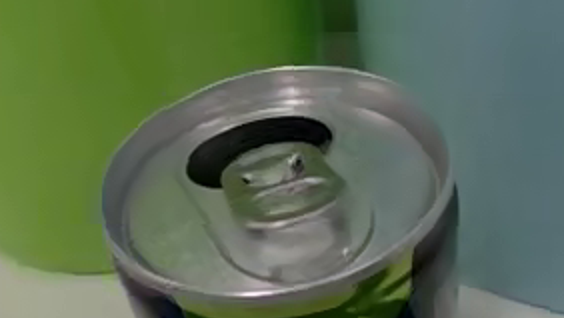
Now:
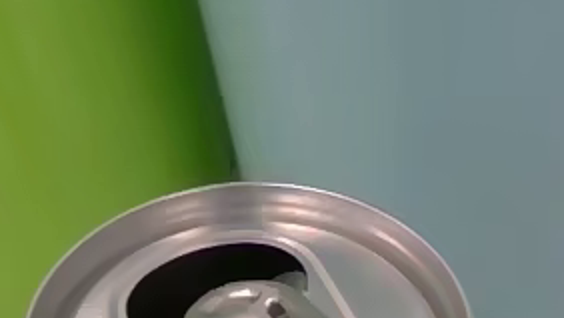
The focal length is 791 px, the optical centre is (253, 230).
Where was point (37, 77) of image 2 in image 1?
out of view
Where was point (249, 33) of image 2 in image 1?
out of view
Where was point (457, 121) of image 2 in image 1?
out of view
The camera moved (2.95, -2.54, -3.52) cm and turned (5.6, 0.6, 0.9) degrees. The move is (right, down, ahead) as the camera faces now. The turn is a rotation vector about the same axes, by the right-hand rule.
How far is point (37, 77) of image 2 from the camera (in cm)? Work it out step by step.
Match in image 1: out of view, so can't triangulate
Estimated depth ~ 22.5 cm
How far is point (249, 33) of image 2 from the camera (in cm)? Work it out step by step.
Match in image 1: out of view, so can't triangulate
Estimated depth ~ 18.9 cm
